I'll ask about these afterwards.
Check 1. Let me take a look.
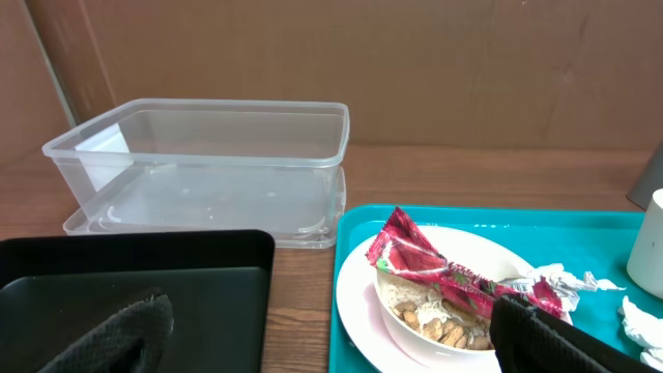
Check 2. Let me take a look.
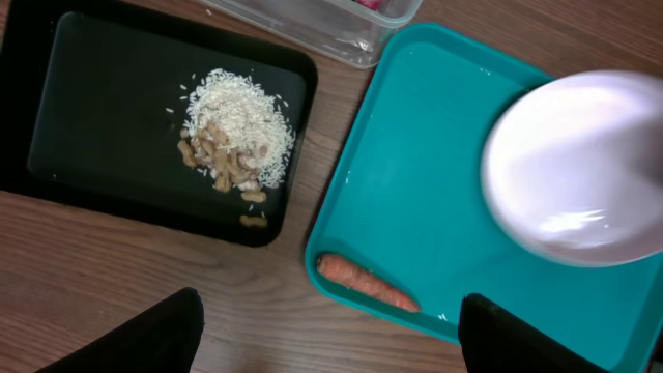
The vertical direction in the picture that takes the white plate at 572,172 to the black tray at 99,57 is up.
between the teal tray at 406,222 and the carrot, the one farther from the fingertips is the teal tray.
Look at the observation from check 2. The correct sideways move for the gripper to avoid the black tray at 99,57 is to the right.
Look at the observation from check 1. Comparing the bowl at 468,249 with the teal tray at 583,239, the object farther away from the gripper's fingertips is the teal tray.
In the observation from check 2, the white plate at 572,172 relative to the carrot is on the right.
